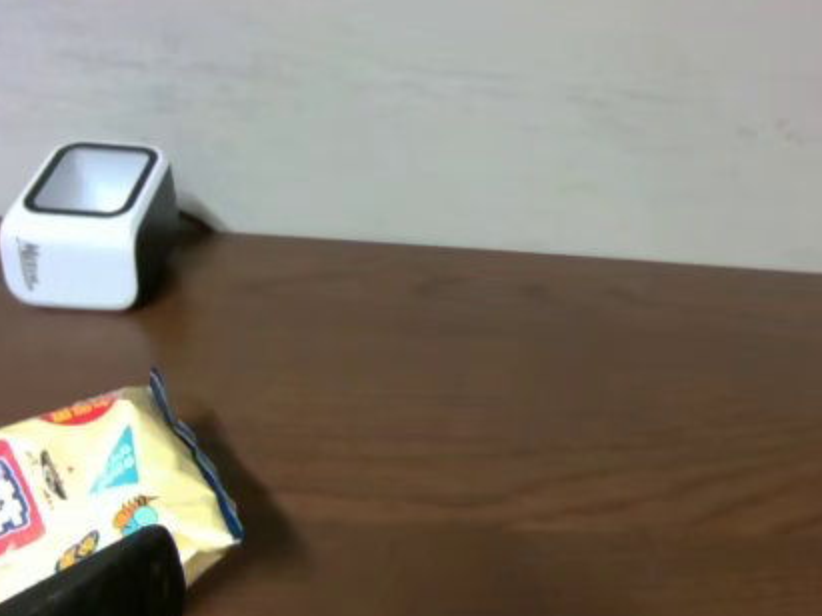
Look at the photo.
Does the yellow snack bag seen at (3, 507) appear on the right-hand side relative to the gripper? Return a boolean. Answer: false
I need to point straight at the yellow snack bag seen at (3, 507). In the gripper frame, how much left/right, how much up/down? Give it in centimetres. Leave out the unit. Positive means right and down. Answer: -17.9, 7.8
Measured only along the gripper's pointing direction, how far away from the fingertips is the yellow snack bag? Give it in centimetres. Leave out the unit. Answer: 11.4
